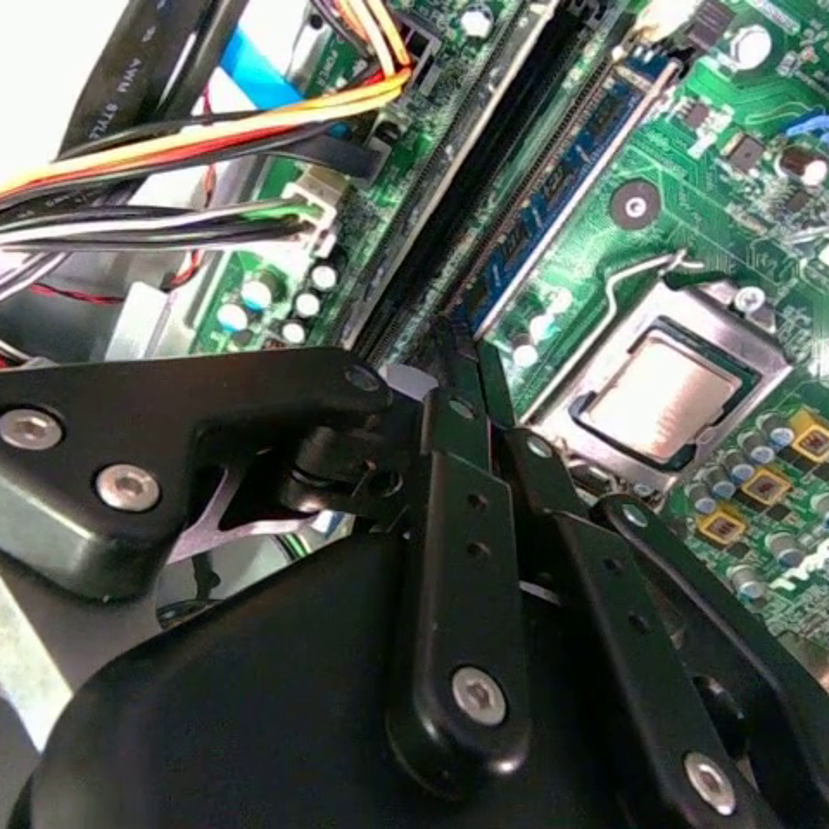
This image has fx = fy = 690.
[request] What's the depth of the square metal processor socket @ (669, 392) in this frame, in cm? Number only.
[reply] 18.4
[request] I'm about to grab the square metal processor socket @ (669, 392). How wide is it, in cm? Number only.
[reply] 3.2
